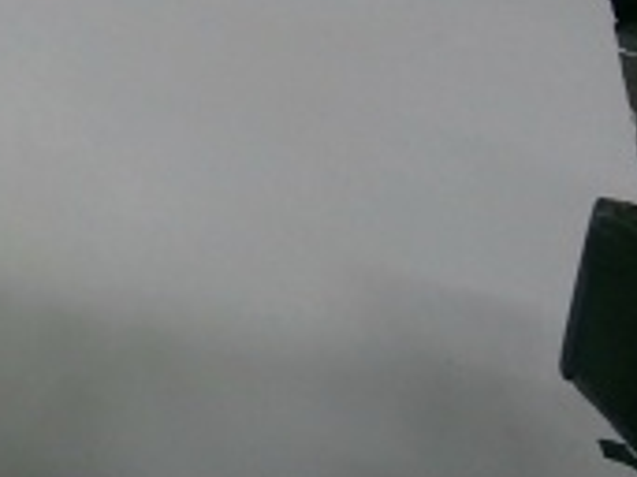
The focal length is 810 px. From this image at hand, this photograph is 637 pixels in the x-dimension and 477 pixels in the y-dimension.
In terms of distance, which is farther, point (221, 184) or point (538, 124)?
point (538, 124)

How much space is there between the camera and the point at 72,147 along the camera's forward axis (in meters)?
0.145

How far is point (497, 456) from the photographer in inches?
5.24

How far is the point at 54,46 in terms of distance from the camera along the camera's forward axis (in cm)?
16.0

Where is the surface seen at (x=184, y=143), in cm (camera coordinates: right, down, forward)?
(-2.6, -1.8, 15.3)

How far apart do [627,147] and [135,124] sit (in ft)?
0.336

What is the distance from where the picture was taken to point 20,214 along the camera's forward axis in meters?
0.134

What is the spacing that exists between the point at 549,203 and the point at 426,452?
6.2 cm

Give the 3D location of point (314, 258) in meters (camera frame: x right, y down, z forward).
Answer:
(-0.001, 0.004, 0.145)

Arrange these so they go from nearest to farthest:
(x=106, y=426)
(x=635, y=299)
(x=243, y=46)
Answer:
(x=635, y=299)
(x=106, y=426)
(x=243, y=46)

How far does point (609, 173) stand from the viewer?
0.177 metres

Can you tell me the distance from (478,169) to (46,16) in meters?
0.094

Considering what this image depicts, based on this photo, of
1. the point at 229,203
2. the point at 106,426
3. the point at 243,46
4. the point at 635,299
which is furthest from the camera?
the point at 243,46

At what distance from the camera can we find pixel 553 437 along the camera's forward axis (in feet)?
0.451

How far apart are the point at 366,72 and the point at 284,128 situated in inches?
1.05

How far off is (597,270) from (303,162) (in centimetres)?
7.3

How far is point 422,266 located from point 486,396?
2.5 cm

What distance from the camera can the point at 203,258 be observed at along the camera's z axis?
0.456 feet

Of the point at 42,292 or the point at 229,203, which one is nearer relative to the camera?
the point at 42,292

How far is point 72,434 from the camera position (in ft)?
0.379

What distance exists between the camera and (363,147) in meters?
0.164

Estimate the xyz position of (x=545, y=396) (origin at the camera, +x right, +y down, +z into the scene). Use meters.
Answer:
(0.035, 0.025, 0.142)
